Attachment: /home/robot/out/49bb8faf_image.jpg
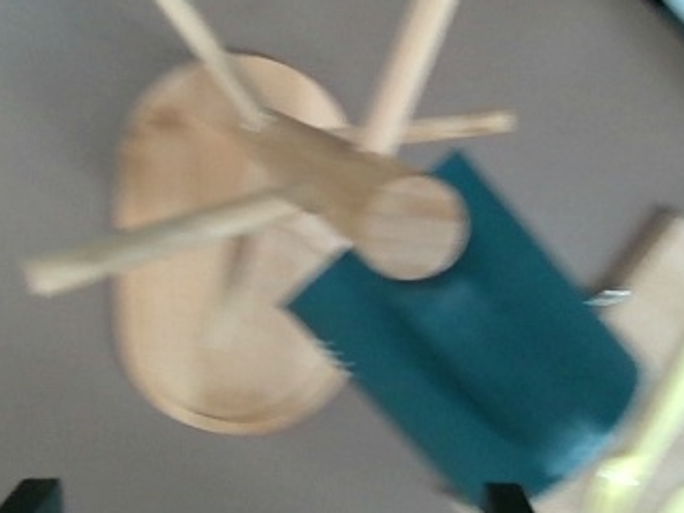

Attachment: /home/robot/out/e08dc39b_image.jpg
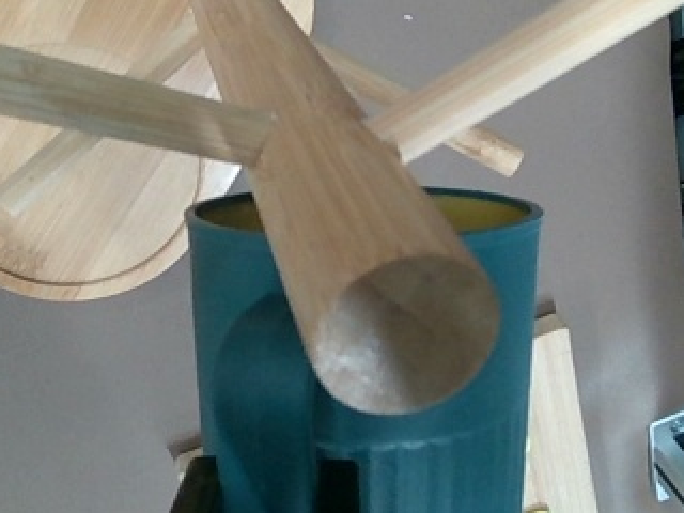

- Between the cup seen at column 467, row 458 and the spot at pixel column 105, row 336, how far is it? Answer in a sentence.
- From the spot at pixel column 105, row 336 to the cup seen at column 467, row 458 it is 31.6 cm.
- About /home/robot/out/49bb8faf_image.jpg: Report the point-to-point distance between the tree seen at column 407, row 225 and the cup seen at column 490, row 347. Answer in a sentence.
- The distance of the tree seen at column 407, row 225 from the cup seen at column 490, row 347 is about 4.5 cm.
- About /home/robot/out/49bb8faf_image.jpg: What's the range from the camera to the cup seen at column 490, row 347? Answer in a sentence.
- The camera depth at the cup seen at column 490, row 347 is 21.2 cm.
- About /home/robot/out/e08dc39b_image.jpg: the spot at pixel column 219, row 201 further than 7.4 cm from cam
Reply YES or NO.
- YES
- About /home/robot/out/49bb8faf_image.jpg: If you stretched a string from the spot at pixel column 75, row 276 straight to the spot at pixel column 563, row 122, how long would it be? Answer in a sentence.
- The distance separating the spot at pixel column 75, row 276 and the spot at pixel column 563, row 122 is roughly 38.4 cm.
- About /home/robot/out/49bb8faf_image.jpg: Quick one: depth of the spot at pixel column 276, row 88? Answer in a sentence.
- Seen from the camera, the spot at pixel column 276, row 88 lies at a depth of 45.2 cm.
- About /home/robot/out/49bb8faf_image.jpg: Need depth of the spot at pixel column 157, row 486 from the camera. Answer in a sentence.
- The distance between the lens and the spot at pixel column 157, row 486 is 50.1 cm.
